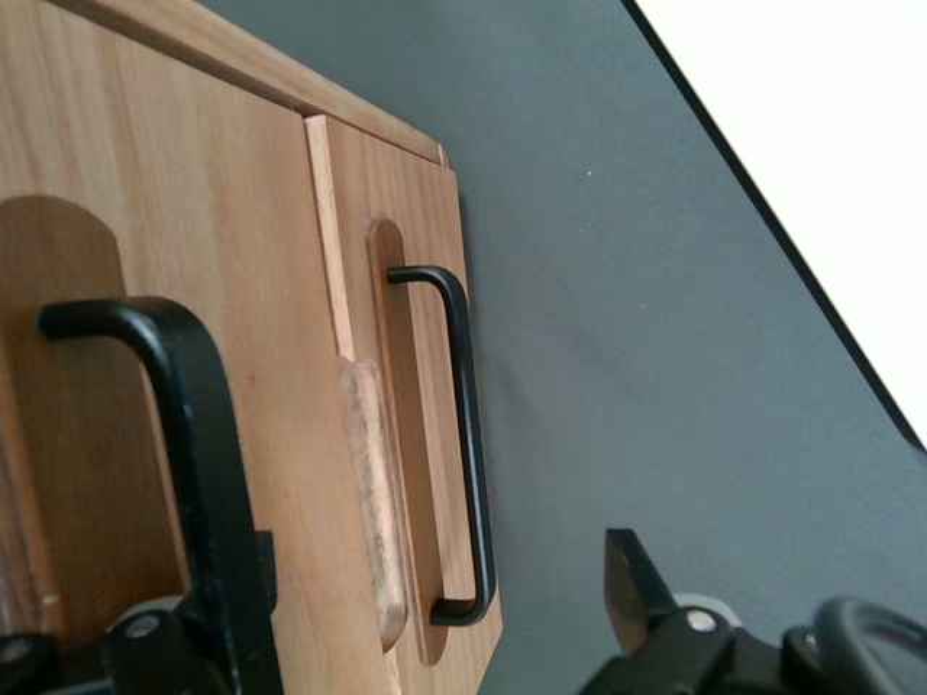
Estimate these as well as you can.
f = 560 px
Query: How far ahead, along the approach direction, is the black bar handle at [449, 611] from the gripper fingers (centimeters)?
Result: 10.1 centimeters
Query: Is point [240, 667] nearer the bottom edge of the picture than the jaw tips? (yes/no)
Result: yes
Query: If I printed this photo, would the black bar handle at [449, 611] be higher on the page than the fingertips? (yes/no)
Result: no
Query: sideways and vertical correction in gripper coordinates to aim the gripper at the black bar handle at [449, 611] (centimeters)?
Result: 0.1 centimeters left / 8.7 centimeters down
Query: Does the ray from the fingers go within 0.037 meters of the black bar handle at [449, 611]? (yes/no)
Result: no
